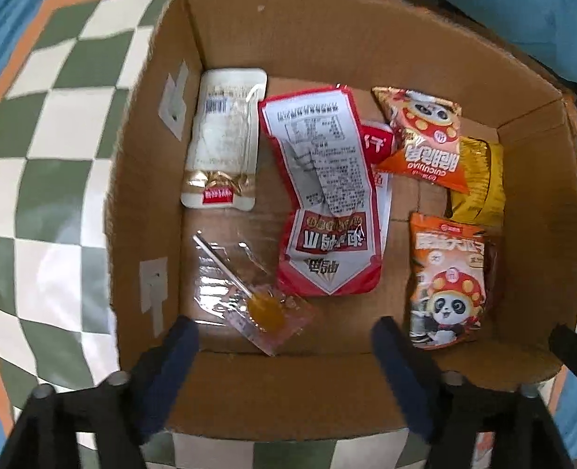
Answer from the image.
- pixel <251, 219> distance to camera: 21.6 centimetres.
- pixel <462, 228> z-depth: 21.9 centimetres.
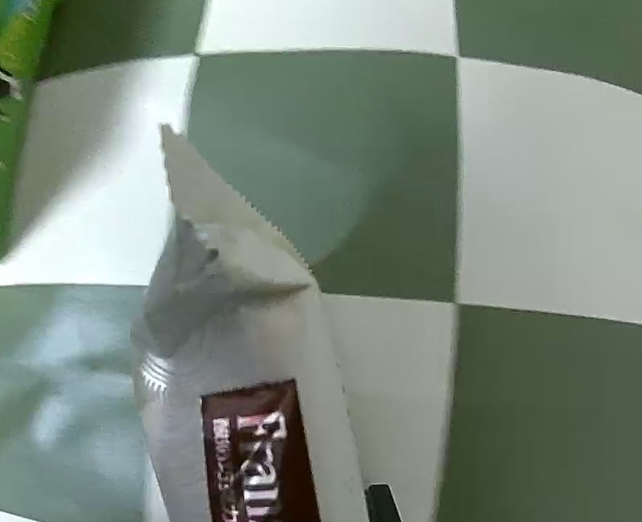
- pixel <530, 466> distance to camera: 13.0 centimetres.
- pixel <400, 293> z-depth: 14.0 centimetres.
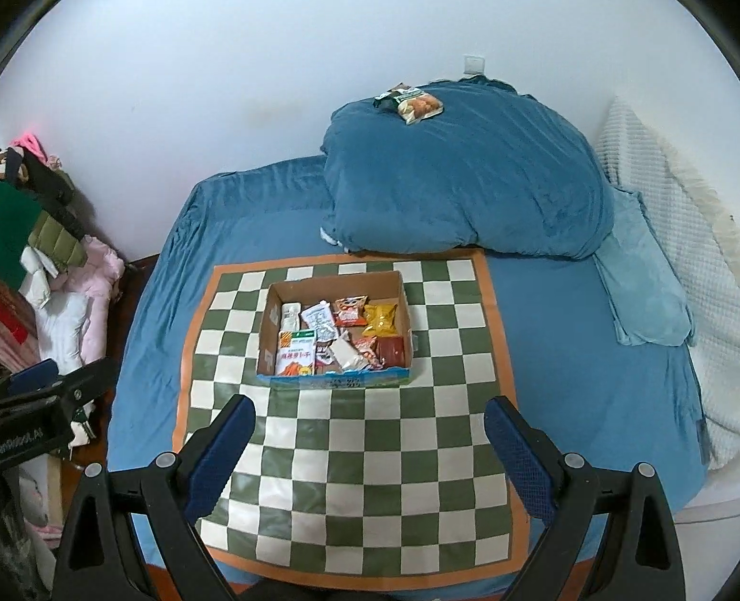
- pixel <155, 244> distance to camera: 154.9 centimetres.
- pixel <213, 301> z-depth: 81.6 centimetres.
